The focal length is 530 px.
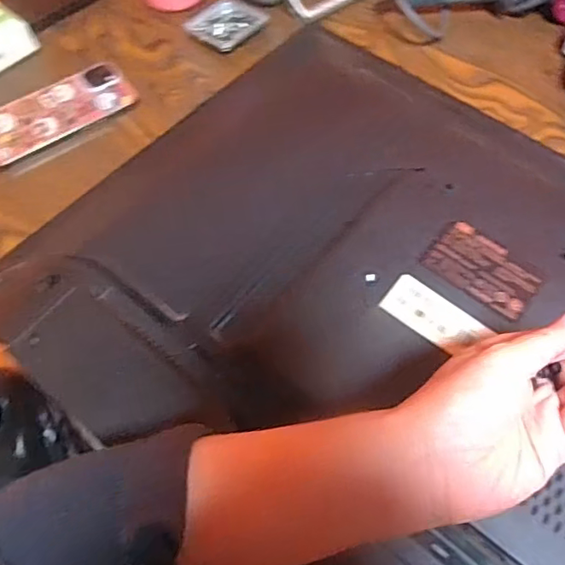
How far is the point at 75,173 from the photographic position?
511 mm

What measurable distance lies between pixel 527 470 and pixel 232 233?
0.287 meters

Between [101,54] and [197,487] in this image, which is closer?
[197,487]

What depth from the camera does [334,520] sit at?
231 millimetres

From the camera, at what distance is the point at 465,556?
305 mm

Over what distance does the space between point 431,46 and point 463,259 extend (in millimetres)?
321

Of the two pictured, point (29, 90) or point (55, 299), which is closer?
point (55, 299)

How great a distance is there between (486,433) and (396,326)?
5.29 inches

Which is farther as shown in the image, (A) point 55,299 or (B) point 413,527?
(A) point 55,299

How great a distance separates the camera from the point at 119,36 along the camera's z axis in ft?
1.920

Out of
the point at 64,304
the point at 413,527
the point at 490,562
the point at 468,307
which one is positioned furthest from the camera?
the point at 64,304

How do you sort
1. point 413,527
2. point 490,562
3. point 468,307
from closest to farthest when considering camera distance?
1. point 413,527
2. point 490,562
3. point 468,307

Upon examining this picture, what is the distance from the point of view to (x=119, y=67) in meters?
0.560

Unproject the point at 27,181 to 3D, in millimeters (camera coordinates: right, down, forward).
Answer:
(-222, -93, 509)

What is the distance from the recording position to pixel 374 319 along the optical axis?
13.84 inches

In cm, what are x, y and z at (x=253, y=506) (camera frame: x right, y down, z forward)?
(-1.0, 9.2, 23.5)

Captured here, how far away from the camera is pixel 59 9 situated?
1.988ft

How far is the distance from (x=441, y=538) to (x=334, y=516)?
0.384ft

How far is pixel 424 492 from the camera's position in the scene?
0.715 feet

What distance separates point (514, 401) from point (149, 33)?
0.542 meters

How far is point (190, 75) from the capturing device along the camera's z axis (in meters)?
0.557

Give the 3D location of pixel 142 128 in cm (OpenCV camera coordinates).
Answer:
(-13.1, -15.0, 52.7)

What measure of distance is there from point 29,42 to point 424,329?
494mm
